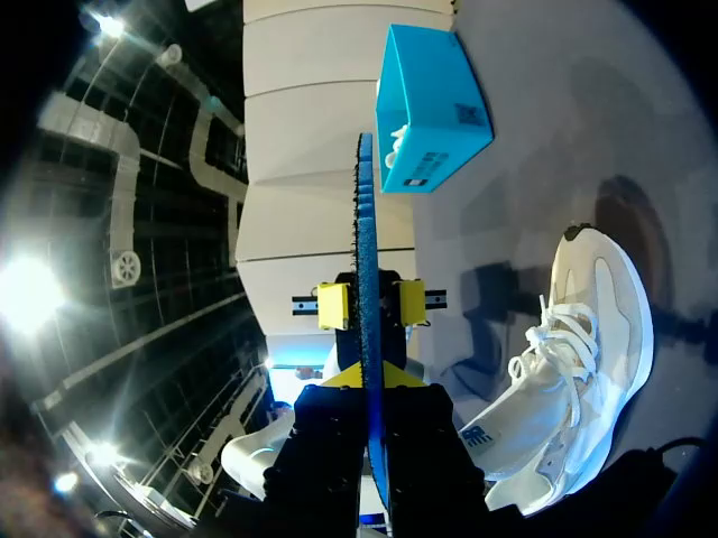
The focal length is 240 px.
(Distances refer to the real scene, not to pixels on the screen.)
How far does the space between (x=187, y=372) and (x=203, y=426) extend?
1.771m

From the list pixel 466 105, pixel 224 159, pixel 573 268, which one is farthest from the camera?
pixel 224 159

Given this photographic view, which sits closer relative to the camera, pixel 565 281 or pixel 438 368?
pixel 565 281

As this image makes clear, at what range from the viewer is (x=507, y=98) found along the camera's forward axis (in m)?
0.227

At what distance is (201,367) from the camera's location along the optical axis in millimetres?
4767

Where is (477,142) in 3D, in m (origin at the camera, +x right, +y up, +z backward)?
(0.169, 0.218, -0.316)

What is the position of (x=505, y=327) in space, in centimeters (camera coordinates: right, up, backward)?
(20.8, -8.3, -32.9)

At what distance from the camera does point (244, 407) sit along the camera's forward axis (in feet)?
19.645

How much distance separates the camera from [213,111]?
14.523ft

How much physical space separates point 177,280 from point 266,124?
5037 millimetres

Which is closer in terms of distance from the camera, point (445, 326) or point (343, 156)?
point (445, 326)

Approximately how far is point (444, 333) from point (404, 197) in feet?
4.390

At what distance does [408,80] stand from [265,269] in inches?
62.75

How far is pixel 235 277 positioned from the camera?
6.196 metres

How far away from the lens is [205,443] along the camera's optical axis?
4178 millimetres

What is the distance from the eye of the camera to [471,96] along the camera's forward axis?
0.283 metres

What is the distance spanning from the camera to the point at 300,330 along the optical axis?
1.966 meters
